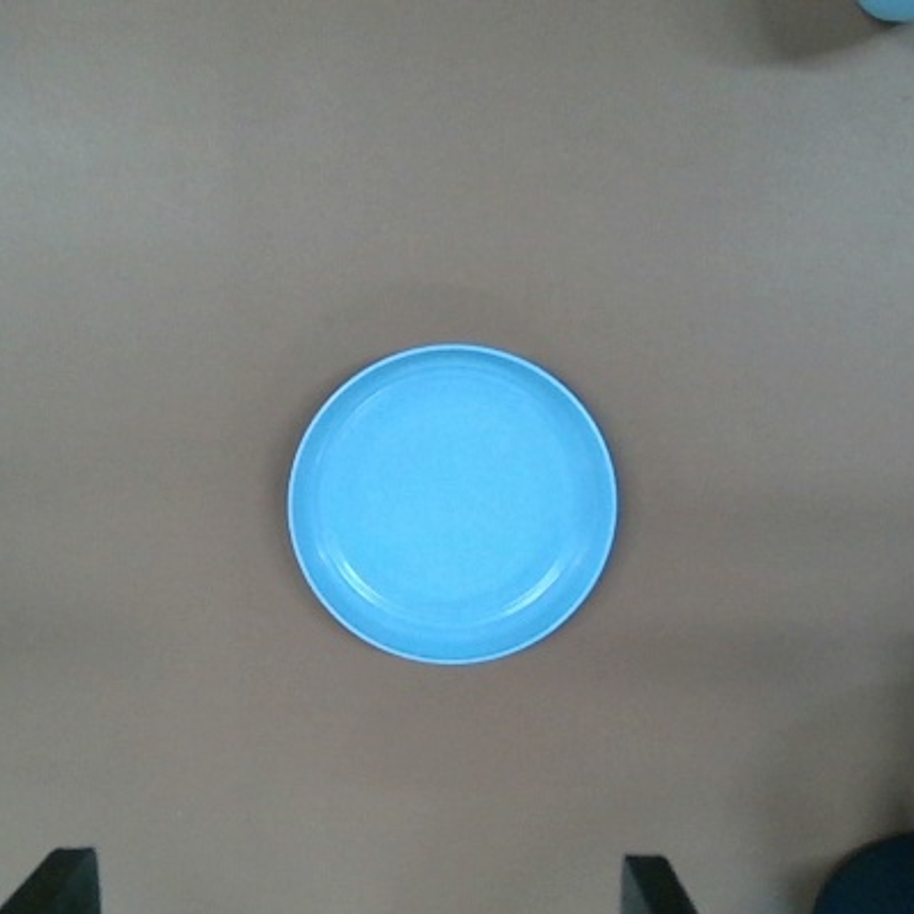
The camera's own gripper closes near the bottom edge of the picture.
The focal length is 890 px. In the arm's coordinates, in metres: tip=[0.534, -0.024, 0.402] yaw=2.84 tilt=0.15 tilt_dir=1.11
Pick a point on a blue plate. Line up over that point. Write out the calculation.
Blue plate: at (454, 505)
Going straight down, the gripper lands at: (417, 484)
Error right in the picture ≈ 0.023 m
Error up in the picture ≈ -0.013 m
Picture right, in the arm's axes = (cos(yaw), sin(yaw)) = (cos(2.84), sin(2.84)) = (-0.955, 0.297)
Picture up, in the arm's axes = (-sin(yaw), cos(yaw)) = (-0.297, -0.955)
Move = error right × picture right + error up × picture up = 0.023 × (-0.955, 0.297) + (-0.013) × (-0.297, -0.955) = (-0.018, 0.019) m
New position = tip + move = (0.534, -0.024) + (-0.018, 0.019) = (0.516, -0.005) m
Length of the move = √((-0.018)² + 0.019²) = 0.026 m
Lined up before the move (within 0.02 m)? 0.026 ≥ 0.02, so no
